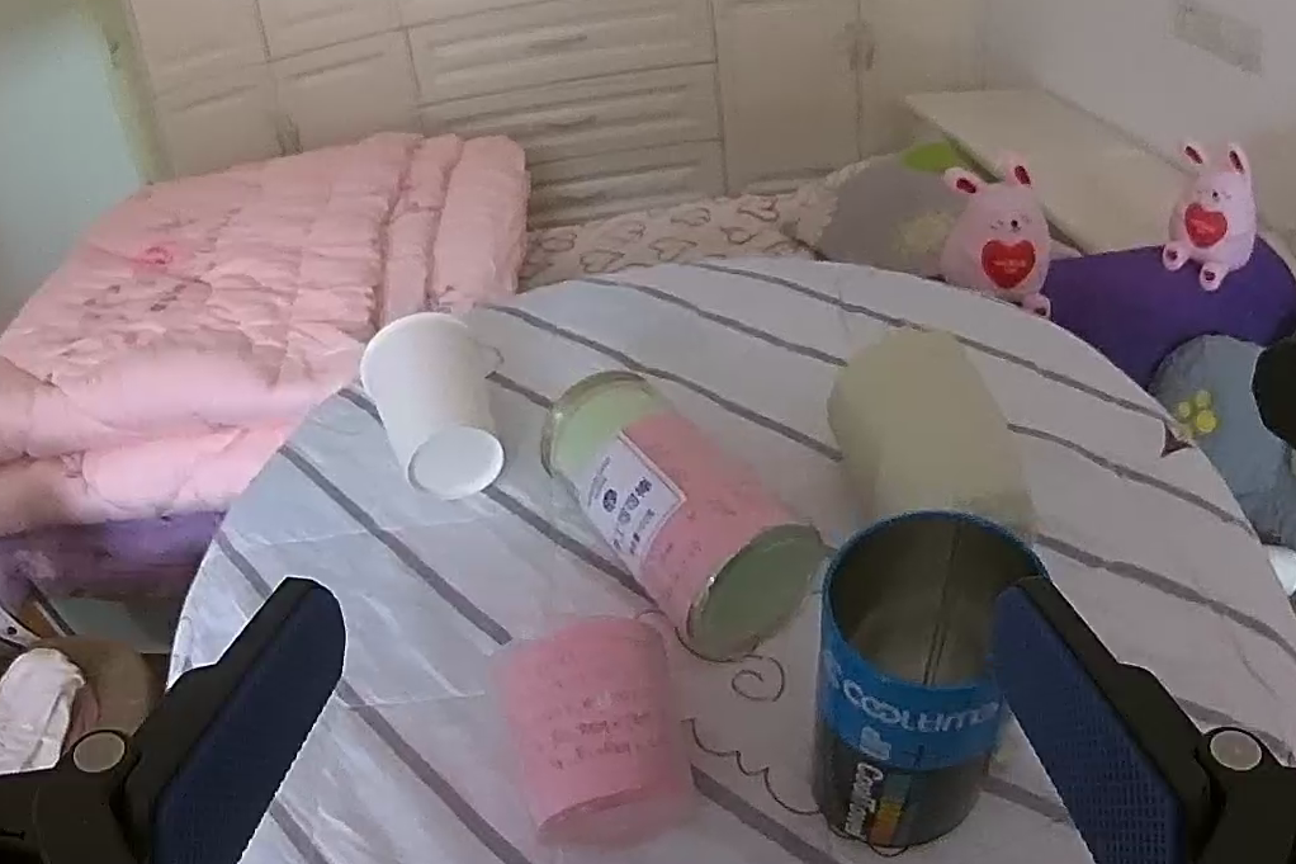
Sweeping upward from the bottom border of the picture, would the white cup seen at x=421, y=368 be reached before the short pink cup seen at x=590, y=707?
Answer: no
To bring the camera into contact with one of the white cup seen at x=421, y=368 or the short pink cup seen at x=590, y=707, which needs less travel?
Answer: the short pink cup
